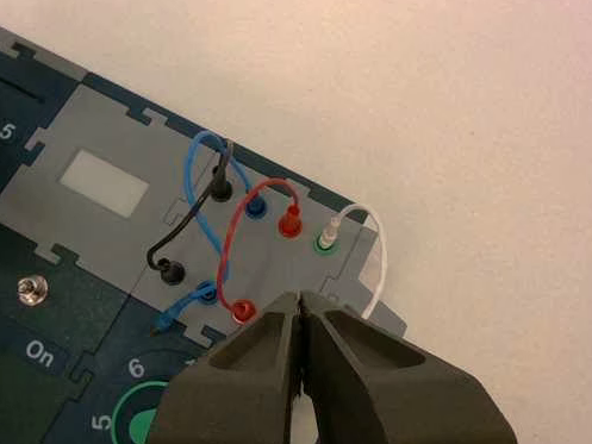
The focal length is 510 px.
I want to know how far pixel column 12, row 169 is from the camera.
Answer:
0.292 metres
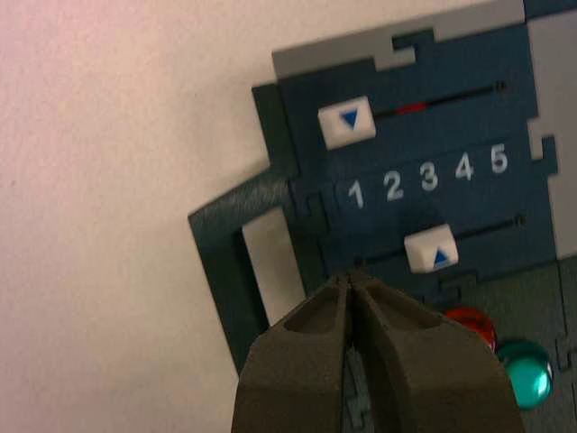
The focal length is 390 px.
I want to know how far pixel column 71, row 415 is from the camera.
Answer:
0.265 metres
